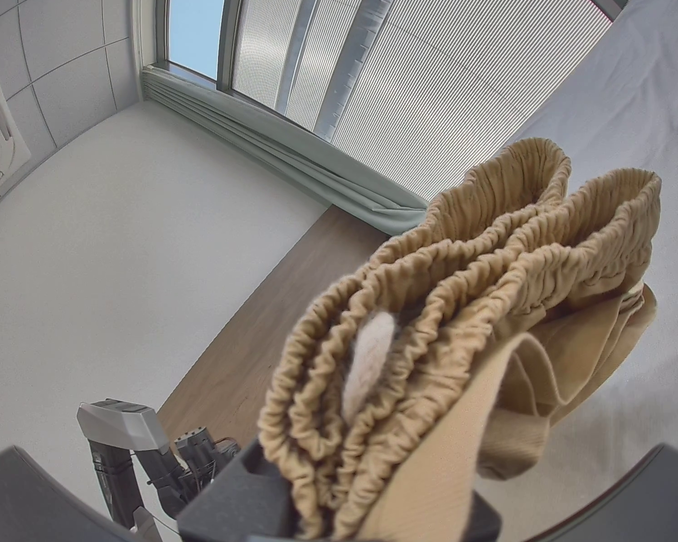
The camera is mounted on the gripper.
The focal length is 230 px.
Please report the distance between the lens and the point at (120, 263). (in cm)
89.6 centimetres.
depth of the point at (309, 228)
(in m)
1.321 metres.
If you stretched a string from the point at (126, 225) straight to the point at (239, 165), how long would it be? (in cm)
78.9 centimetres.
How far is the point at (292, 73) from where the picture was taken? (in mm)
1053 millimetres.
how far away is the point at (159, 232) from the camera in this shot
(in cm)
103.8 centimetres.
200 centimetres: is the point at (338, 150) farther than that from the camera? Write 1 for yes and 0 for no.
0
